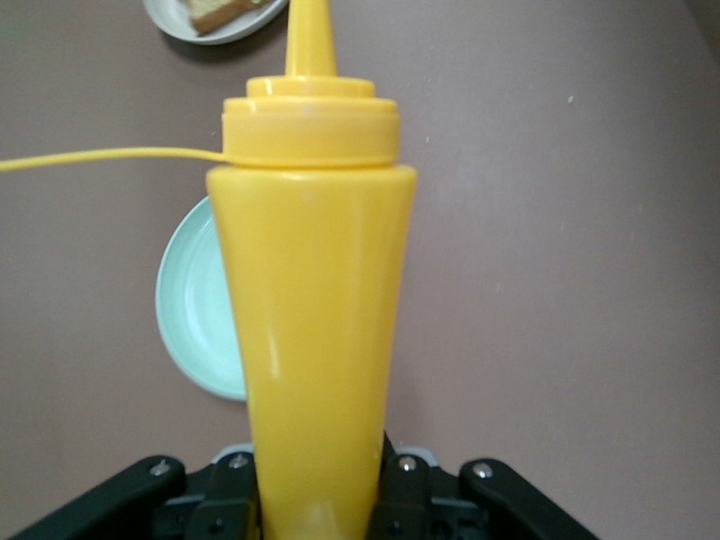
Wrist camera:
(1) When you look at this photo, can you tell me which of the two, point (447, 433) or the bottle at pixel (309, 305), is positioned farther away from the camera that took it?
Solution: point (447, 433)
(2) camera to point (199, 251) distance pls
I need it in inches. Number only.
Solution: 16.6
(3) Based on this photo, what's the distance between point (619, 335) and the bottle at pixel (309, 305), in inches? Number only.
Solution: 13.0
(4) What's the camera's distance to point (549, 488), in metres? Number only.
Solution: 0.320
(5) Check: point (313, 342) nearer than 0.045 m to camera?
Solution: No
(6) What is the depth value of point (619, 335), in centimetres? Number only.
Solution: 32.9
